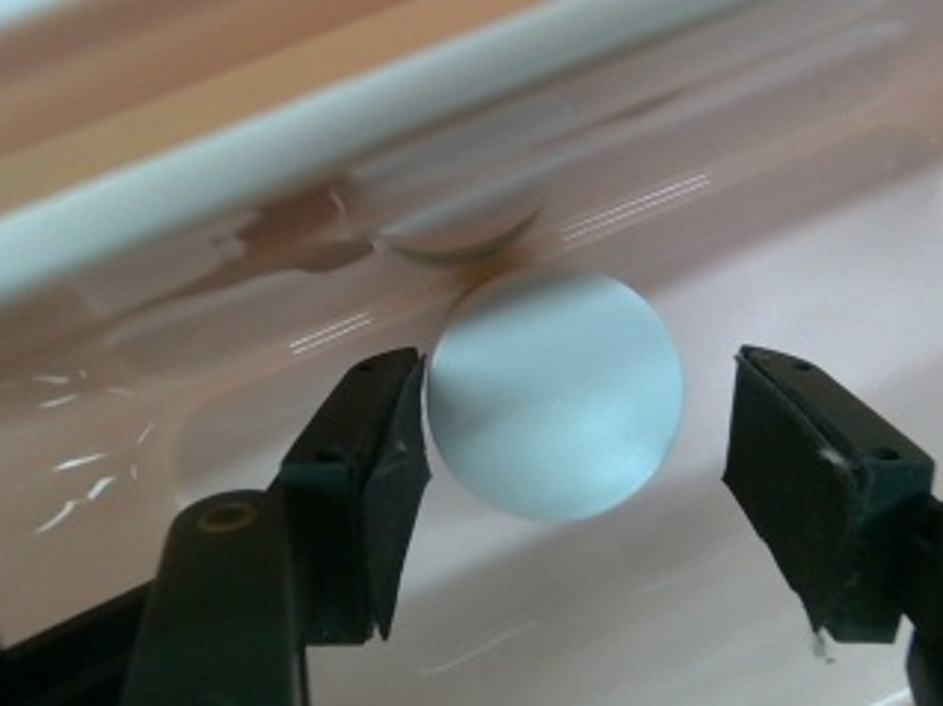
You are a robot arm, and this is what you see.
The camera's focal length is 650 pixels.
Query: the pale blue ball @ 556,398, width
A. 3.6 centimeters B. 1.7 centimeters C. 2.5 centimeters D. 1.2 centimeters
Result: A
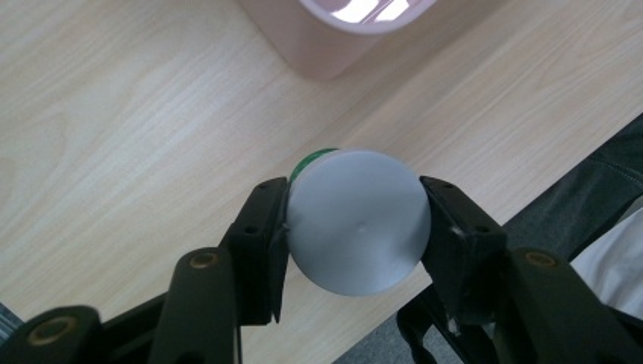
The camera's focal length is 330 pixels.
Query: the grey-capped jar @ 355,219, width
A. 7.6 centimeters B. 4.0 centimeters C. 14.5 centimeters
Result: B
